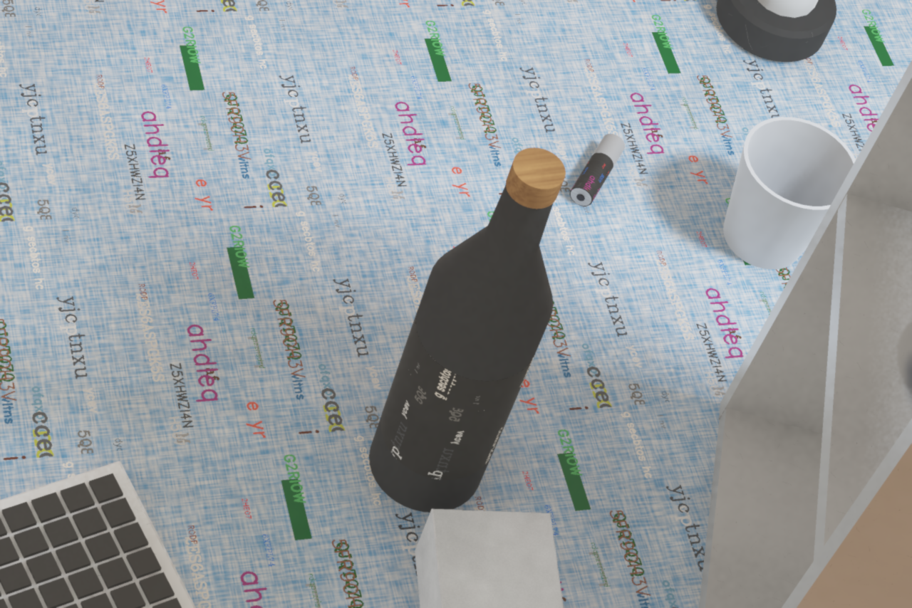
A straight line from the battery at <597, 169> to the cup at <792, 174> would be 0.15 metres long.
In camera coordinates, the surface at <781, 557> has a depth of 1.41 metres.
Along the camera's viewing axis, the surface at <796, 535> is 1.43 metres out.
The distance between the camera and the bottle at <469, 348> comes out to 1.25 metres.
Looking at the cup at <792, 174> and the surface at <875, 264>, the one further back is the cup at <792, 174>.
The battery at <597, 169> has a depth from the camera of 1.58 metres.
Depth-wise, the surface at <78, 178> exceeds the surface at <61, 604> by 0.22 metres.
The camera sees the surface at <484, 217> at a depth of 1.56 metres.
